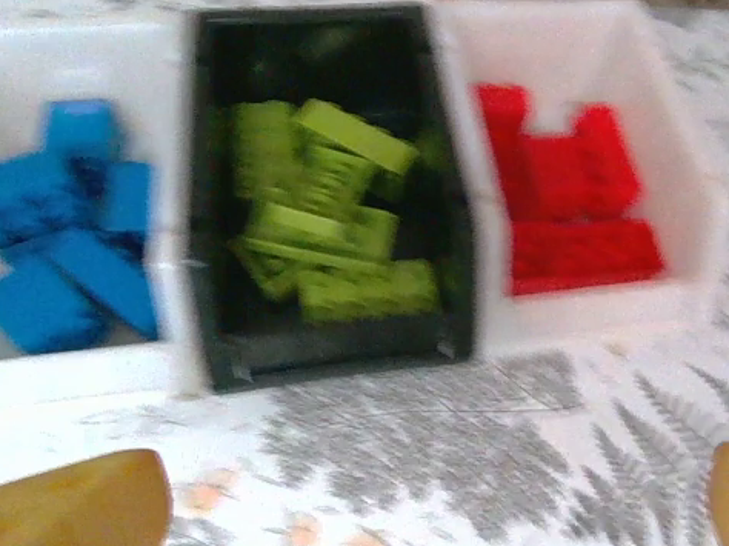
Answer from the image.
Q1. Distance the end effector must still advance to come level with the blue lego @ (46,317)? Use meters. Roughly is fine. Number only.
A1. 0.16

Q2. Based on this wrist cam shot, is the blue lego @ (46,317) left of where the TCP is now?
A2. yep

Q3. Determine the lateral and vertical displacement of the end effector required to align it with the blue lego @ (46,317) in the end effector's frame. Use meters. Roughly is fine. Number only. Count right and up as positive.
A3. [-0.17, -0.07]

